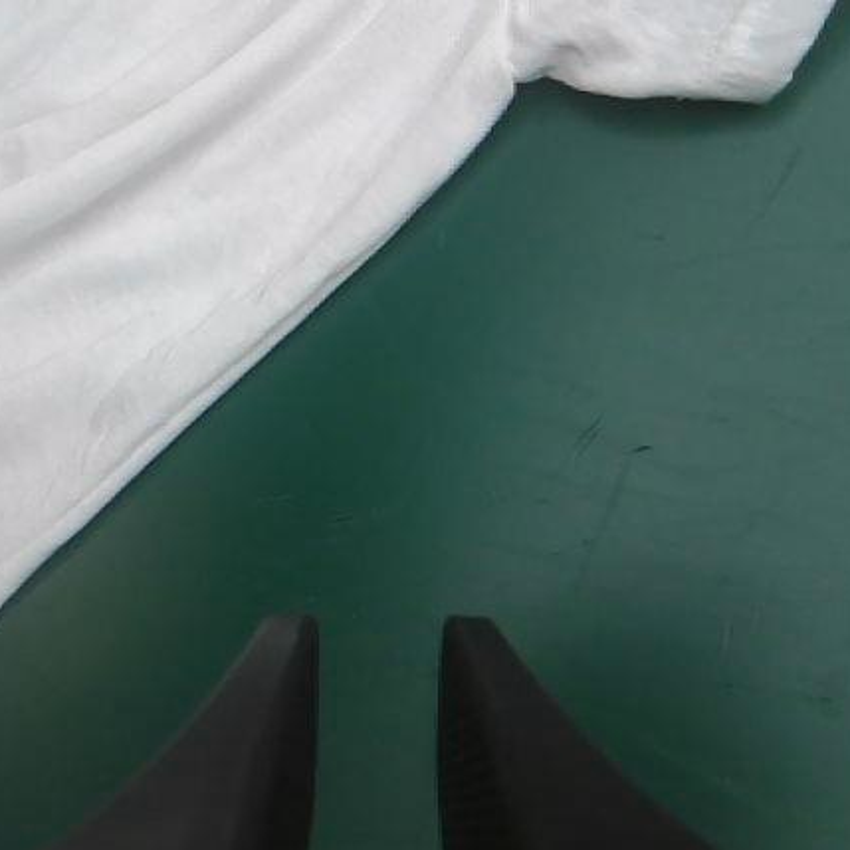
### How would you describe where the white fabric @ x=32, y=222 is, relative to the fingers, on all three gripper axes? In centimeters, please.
Left: 10.0 centimetres / up: 2.8 centimetres / forward: 19.0 centimetres.

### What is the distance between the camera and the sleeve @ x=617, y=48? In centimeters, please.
25.7 centimetres.

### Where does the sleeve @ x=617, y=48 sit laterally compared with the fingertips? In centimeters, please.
Right: 6.3 centimetres.

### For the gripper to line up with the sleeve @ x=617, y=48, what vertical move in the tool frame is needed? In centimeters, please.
Up: 7.5 centimetres.

